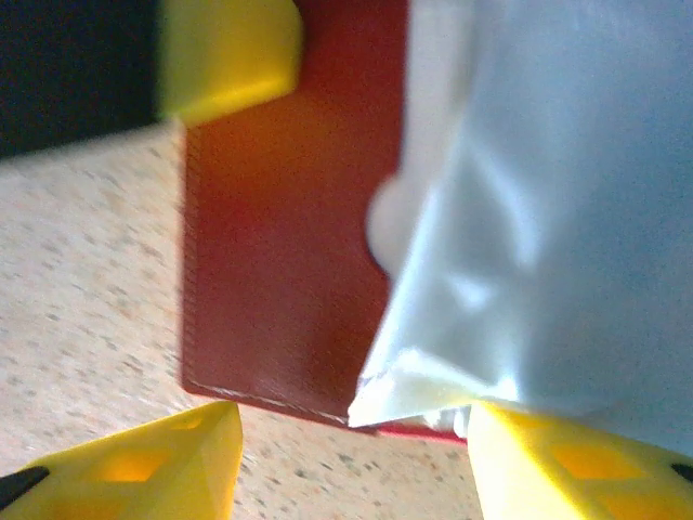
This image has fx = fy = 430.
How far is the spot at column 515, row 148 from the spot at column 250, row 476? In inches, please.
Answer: Roughly 4.9 inches.
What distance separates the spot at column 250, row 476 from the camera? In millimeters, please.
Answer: Roughly 137 millimeters.
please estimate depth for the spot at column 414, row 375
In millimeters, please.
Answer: Roughly 103 millimeters.
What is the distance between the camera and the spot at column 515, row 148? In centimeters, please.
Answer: Roughly 8.5 centimeters.
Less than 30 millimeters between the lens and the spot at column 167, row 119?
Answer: No.
